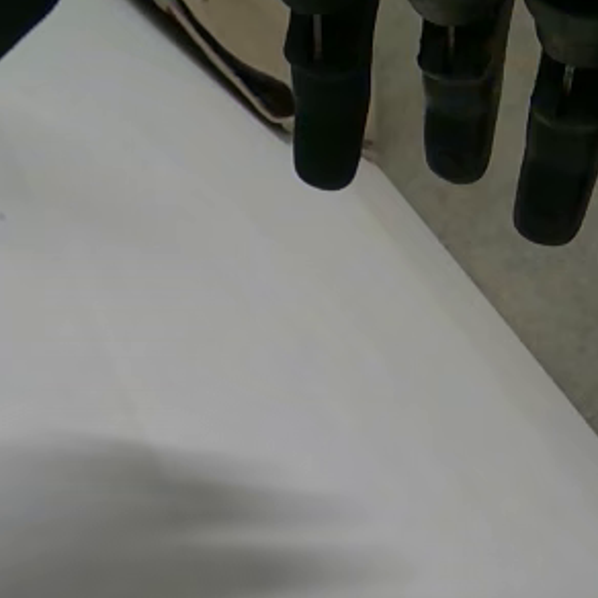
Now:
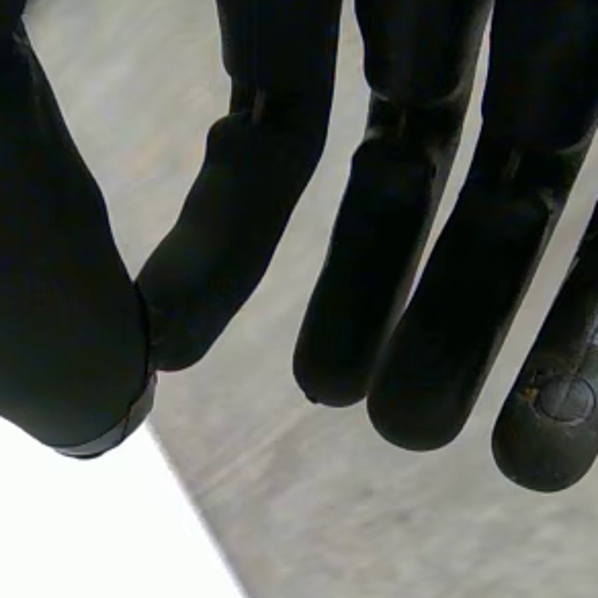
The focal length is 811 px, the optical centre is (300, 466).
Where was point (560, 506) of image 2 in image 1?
out of view
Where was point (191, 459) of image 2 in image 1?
[582, 378]
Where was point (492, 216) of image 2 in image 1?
moved
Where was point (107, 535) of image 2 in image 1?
[540, 425]
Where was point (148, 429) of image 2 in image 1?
[530, 350]
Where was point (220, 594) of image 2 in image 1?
out of view
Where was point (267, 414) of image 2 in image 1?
out of view
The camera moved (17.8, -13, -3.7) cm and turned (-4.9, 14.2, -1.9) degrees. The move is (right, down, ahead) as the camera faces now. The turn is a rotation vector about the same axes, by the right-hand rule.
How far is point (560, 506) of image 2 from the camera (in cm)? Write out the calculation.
Match in image 1: out of view, so can't triangulate
Depth by eye ≈ 63.9 cm
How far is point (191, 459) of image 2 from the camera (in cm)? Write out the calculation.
Match in image 1: (582, 378)
Lens distortion: small
With the camera's turn undone = (582, 378) rotated by (4.9, -14.2, 1.9) degrees = (376, 319)
Disparity in x = 376 - 191 = 185 px
Pixels from centre = 376 - 300 = 76 px
Depth = (focal length * move right - pixels from centre * move ahead) / disparity = (811 * 17.8 - 76 * (-3.7)) / 185 = (14435.8 - (-281.2)) / 185 = 14717 / 185 = 79.6 cm
